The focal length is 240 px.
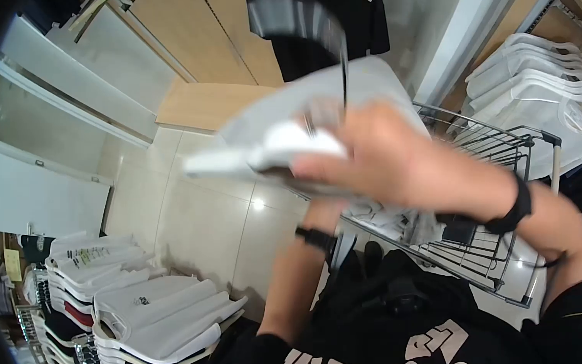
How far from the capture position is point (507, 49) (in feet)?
1.495

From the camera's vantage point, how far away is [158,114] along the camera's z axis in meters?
1.879

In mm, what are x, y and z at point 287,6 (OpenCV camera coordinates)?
(-40, -578, 628)

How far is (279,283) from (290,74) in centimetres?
96.2

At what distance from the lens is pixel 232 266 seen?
1.559 metres

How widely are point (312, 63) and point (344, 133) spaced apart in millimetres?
894

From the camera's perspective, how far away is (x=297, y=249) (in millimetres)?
393

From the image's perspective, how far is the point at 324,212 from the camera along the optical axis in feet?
1.349

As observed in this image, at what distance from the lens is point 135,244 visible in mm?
1334

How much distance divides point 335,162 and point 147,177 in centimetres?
227.1

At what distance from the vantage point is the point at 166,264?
5.645 ft

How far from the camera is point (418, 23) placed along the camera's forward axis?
753 millimetres

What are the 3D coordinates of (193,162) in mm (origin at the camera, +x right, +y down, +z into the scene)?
(-825, -165, 1863)

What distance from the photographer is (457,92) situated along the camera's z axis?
0.963m

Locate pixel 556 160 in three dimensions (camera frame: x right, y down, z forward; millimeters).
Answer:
(760, -75, 350)
